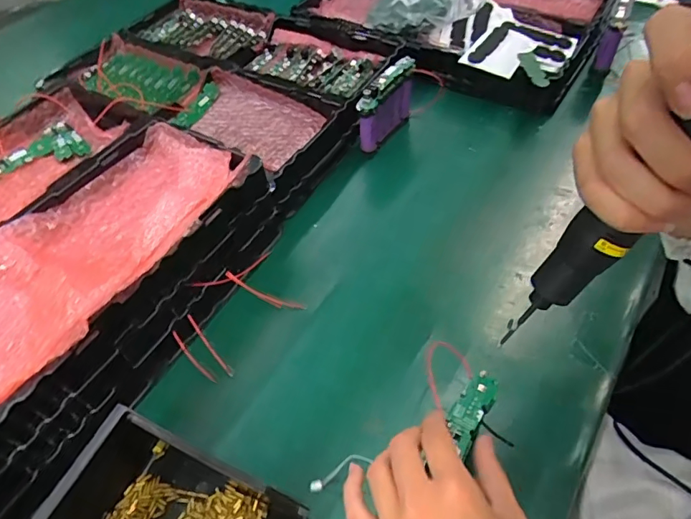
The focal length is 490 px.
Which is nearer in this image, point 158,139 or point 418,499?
point 418,499

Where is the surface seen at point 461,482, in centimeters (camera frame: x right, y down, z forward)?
(6.5, 12.5, 28.0)

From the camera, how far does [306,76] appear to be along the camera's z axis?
2.296 ft

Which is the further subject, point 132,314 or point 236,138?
point 236,138

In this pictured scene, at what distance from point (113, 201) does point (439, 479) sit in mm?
435

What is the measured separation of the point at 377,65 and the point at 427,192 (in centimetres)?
20.2

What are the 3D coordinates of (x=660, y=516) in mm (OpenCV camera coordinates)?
(288, 234, 462)

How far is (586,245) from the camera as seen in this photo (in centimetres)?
26.8

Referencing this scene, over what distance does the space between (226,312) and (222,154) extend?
171mm

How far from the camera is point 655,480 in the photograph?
48.3 centimetres

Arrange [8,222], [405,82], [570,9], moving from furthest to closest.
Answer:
[570,9] → [405,82] → [8,222]

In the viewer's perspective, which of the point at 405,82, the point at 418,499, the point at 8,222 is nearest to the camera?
the point at 418,499

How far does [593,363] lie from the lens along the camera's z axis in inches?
17.84

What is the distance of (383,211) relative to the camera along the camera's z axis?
2.014 ft

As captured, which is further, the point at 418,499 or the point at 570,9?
the point at 570,9

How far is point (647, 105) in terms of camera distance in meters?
0.214

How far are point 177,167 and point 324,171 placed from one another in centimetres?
17.6

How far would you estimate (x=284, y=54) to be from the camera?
2.416 feet

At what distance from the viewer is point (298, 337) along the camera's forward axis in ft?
1.666

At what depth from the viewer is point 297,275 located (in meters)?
0.546

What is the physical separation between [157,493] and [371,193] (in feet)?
1.311

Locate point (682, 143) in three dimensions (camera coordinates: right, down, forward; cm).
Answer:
(14.8, -5.1, 21.9)

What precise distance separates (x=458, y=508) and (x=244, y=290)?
316 millimetres
